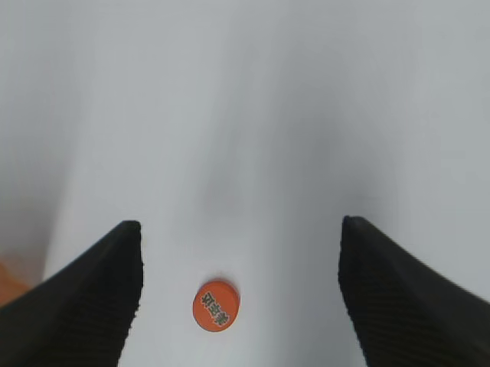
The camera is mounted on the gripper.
Prompt: For a straight-on approach to the cap at x=216, y=306, what lateral and vertical repositioning does the gripper need first in centimetres? Reply in plain English.
Response: Getting the TCP in line with the cap at x=216, y=306 takes 1.6 centimeters left and 10.7 centimeters down.

Prompt: Tool tip moves 4.3 centimeters along its heading. Still short of the cap at x=216, y=306 afterwards?
Response: Yes.

